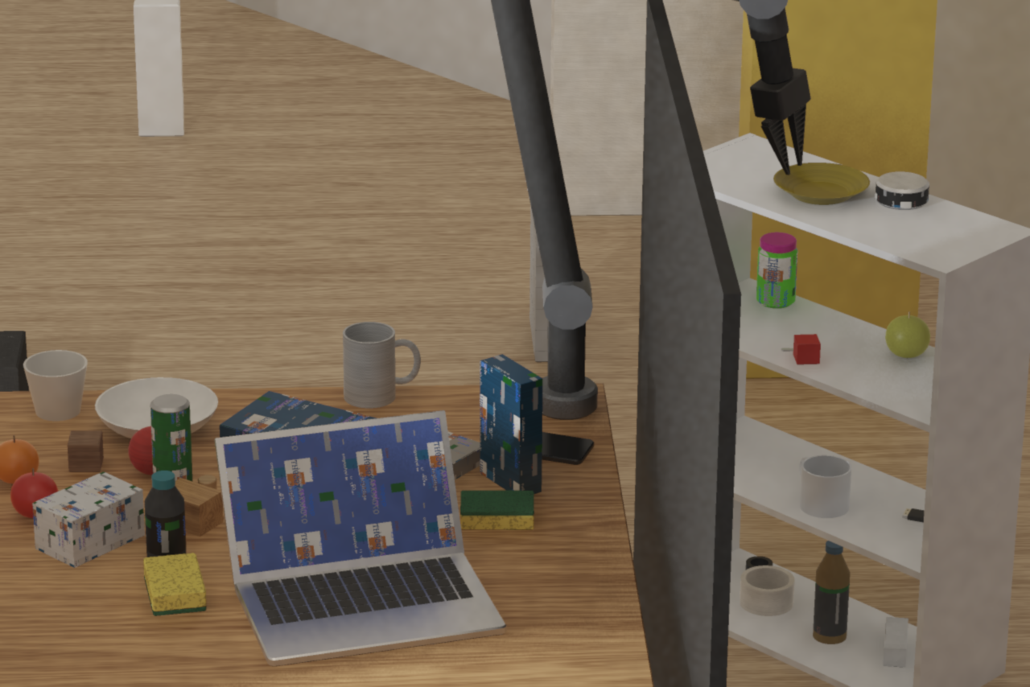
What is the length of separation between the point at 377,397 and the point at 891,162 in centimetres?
195.8

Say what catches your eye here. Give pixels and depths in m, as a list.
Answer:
- block (85, 451): 4.604 m
- sponge (496, 510): 4.464 m

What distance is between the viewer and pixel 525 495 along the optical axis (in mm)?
4504

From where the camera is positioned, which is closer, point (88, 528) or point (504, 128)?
point (88, 528)

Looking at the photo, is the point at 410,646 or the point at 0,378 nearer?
the point at 410,646

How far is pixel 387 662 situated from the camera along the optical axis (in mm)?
4154

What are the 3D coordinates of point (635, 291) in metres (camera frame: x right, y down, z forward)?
(0.252, -0.109, 7.045)

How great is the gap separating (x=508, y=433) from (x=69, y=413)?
2.176 feet

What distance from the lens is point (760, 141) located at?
563.4 centimetres

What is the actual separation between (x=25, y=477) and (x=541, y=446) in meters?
0.692

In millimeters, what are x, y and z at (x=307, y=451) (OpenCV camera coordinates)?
(-268, 140, 4352)

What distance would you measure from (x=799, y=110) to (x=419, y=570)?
857mm

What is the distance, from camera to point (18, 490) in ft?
14.651

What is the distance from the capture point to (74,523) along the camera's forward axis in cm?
434.4

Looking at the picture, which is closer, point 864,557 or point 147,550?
point 147,550

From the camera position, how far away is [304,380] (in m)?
6.642

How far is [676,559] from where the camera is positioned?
170.58 inches

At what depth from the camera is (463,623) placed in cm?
422.0
